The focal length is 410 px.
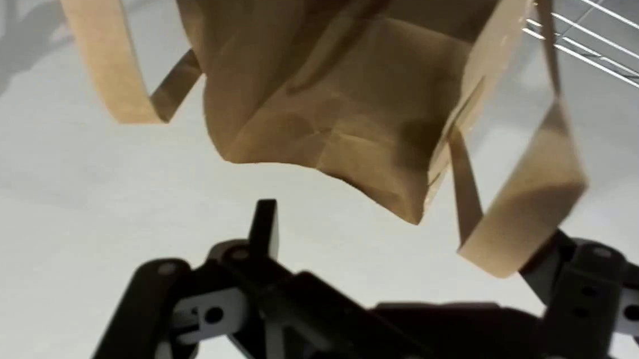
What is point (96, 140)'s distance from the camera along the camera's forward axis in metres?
0.493

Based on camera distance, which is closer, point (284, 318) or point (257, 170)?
point (284, 318)

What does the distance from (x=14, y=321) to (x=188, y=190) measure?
0.210m

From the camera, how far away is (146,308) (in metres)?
0.093

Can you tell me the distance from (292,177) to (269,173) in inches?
1.12

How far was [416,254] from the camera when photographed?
501 millimetres

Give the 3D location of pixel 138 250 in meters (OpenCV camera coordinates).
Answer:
(-0.199, 0.078, 0.452)

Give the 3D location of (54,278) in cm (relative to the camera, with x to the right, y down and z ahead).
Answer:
(-27.5, 10.3, 42.6)

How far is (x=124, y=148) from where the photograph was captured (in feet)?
1.626

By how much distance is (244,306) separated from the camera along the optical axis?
0.114m

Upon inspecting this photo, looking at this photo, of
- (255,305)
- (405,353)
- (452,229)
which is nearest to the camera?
(405,353)

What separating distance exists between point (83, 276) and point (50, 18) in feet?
1.171

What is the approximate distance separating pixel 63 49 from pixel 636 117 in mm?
821

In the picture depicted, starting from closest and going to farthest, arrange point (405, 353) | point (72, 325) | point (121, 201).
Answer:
point (405, 353)
point (72, 325)
point (121, 201)

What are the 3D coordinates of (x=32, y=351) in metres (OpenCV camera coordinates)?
(-0.277, 0.167, 0.398)

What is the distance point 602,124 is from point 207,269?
0.679m

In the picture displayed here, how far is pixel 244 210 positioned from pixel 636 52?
23.67 inches

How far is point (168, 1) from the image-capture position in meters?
0.603

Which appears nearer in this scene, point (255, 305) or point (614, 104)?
point (255, 305)

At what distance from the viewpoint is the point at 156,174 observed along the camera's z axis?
0.489 meters

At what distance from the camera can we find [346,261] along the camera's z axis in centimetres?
48.4

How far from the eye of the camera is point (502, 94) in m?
0.621

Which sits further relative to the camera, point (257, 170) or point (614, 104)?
point (614, 104)
